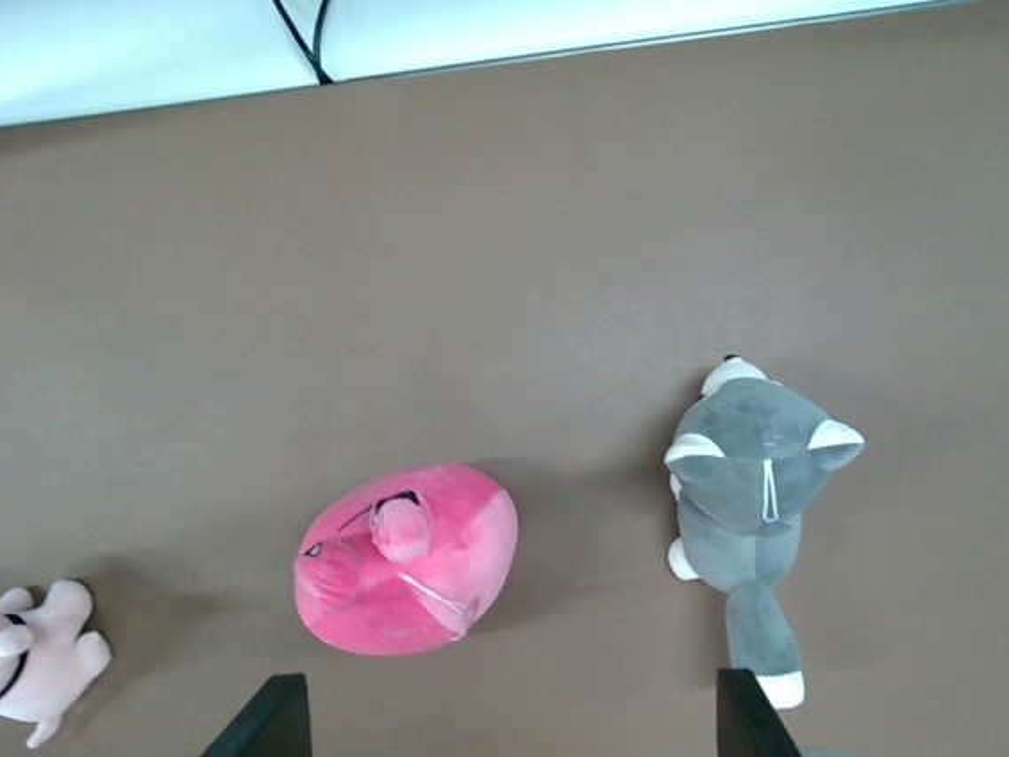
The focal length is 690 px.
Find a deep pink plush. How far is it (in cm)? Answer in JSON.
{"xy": [409, 557], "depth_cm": 47.0}
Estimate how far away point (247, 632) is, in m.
0.65
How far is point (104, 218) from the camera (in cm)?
64.4
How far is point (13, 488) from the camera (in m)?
0.66
